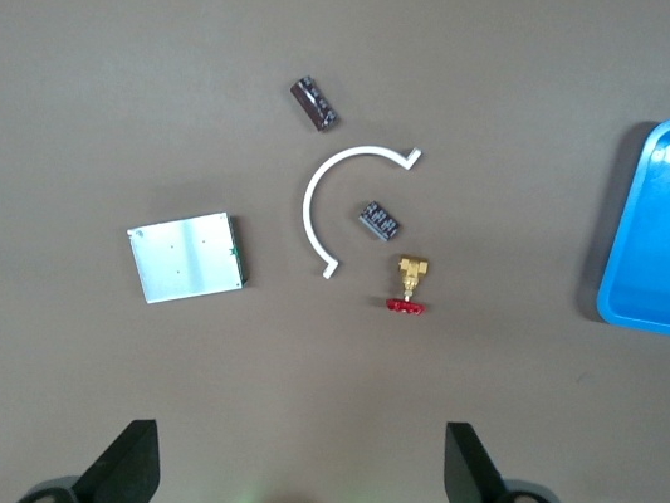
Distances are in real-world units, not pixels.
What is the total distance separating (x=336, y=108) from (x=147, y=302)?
0.364m

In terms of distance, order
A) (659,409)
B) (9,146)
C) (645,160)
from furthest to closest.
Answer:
1. (659,409)
2. (9,146)
3. (645,160)

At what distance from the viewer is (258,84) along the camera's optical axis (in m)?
0.612

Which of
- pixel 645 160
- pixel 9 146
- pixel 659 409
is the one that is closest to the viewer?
pixel 645 160

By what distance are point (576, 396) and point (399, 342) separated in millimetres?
266

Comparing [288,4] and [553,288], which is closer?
[288,4]

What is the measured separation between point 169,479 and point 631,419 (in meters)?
0.685

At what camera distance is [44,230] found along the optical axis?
0.651 m

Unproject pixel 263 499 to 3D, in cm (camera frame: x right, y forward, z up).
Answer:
(-10.9, 72.5, -37.7)

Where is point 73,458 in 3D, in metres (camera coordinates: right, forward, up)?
(-0.394, 0.717, -0.312)

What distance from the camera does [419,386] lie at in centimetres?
68.5

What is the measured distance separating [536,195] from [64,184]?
0.617 m

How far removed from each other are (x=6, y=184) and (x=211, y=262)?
0.977 ft

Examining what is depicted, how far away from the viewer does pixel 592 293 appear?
65.4 centimetres

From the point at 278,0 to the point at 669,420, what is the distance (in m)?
0.778

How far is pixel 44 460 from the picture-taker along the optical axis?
0.719m

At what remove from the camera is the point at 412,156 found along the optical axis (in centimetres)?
60.2

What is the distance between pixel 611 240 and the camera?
25.21 inches

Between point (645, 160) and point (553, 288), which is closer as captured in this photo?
point (645, 160)

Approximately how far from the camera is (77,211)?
2.119 feet

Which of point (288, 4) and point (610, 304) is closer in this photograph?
point (288, 4)

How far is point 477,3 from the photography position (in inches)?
23.17

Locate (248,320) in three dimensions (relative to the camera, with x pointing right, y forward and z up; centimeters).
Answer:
(-12.0, 67.1, -9.5)
